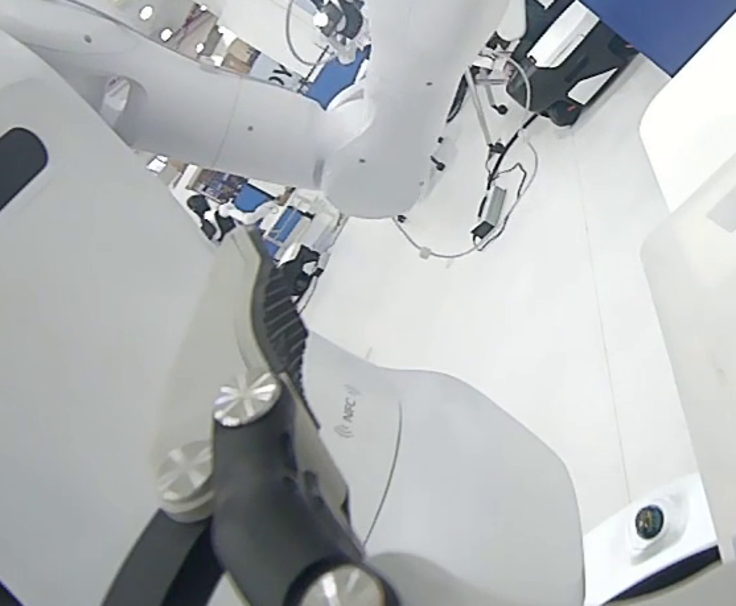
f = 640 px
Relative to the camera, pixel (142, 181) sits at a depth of 0.411 m.
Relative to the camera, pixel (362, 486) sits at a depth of 0.391 m.
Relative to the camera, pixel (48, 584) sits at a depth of 0.355 m.
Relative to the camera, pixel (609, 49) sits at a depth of 2.344 m.
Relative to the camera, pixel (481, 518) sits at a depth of 0.421 m.
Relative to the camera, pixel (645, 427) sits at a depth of 1.481 m.
